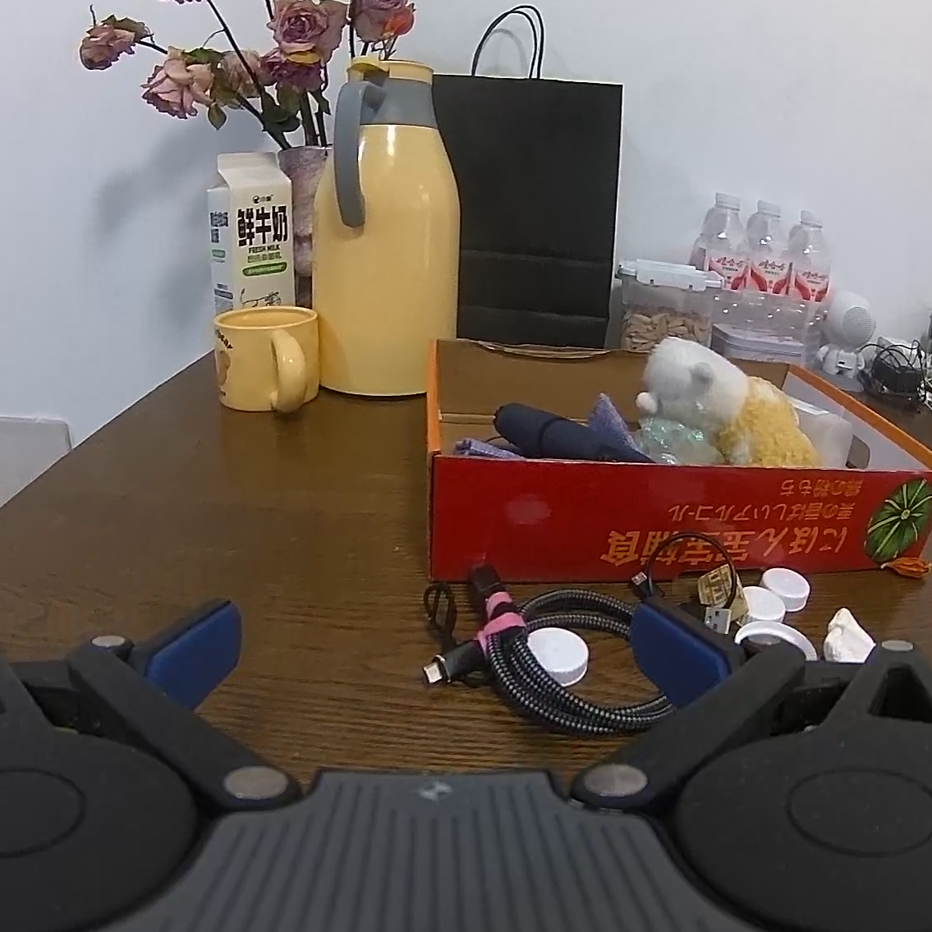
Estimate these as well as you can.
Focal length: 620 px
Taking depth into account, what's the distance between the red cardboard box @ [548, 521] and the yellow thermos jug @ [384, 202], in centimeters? 33.8
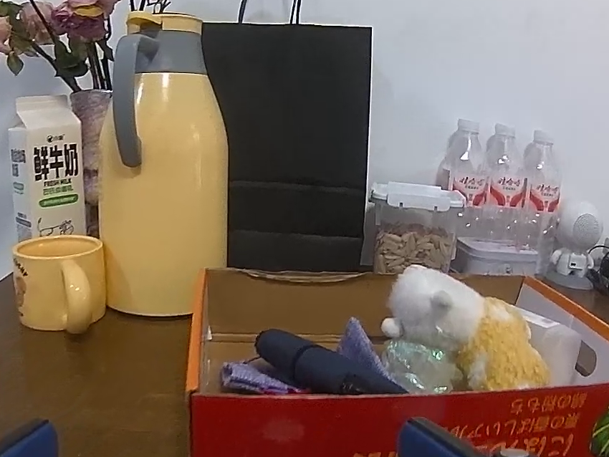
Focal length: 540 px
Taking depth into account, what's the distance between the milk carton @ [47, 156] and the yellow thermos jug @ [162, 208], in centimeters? 17.9
